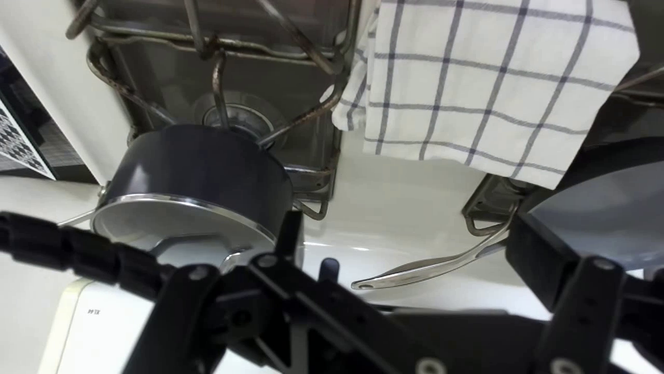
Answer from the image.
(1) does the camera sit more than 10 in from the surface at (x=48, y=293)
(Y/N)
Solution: Y
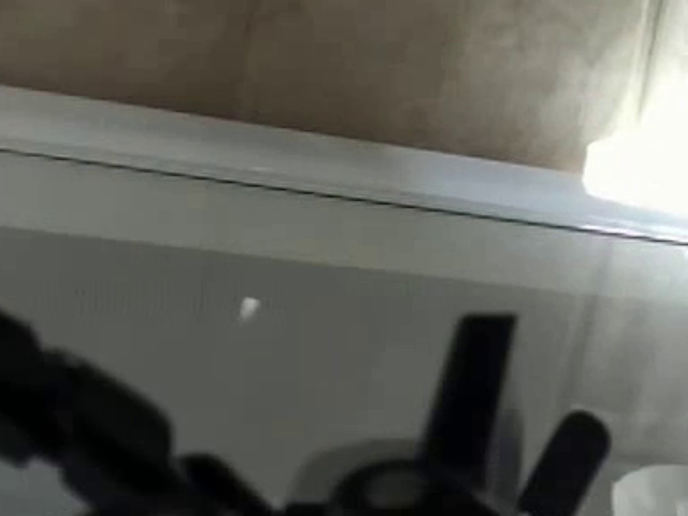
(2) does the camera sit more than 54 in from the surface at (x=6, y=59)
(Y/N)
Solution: N
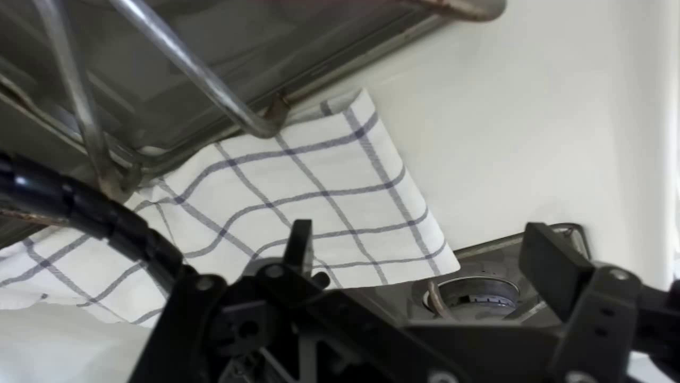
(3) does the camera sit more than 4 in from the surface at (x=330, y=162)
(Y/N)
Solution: Y
